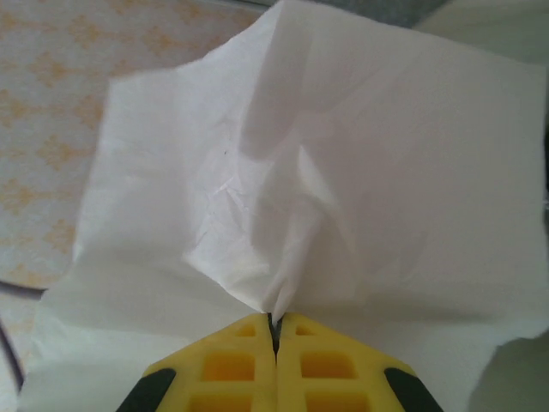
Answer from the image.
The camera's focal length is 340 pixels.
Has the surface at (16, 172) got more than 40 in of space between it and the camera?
nope
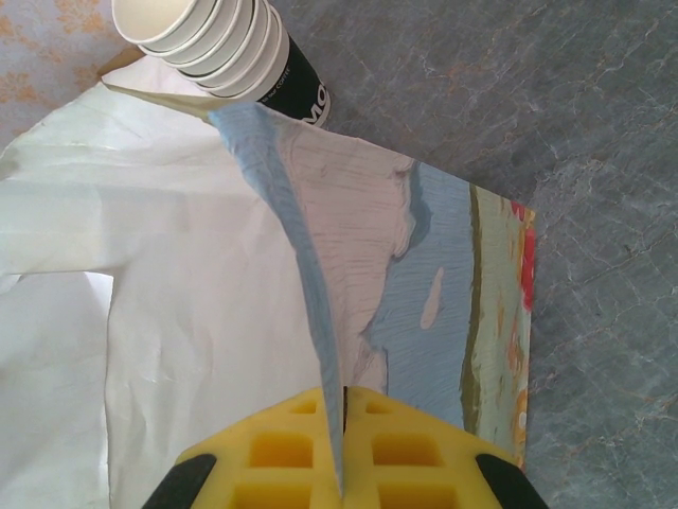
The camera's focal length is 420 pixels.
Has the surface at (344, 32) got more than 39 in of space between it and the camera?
nope
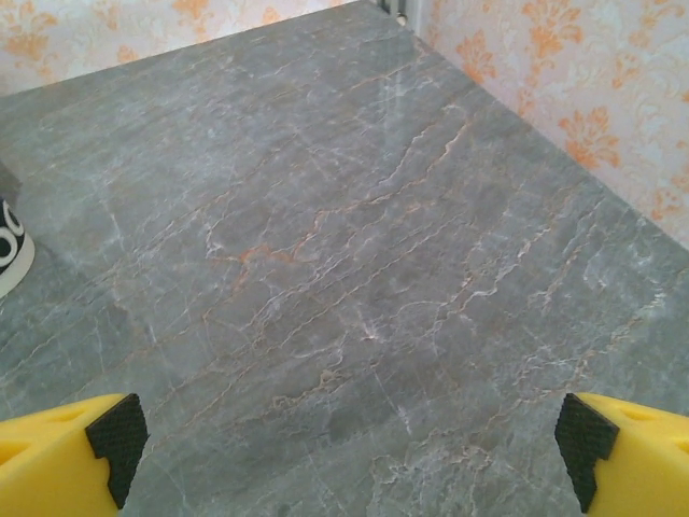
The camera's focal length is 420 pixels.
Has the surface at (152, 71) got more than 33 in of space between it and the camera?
nope
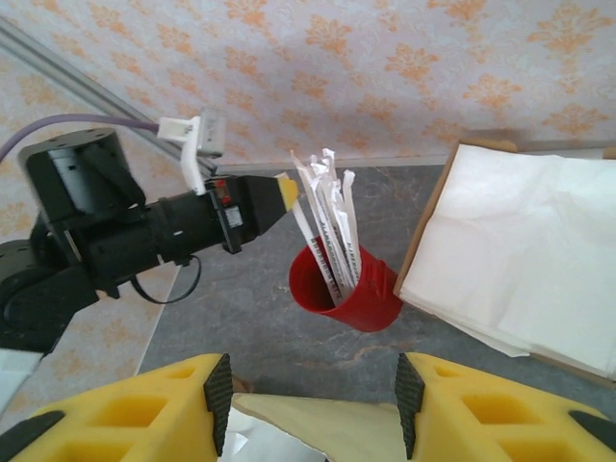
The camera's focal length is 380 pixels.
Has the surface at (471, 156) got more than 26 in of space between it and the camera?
nope
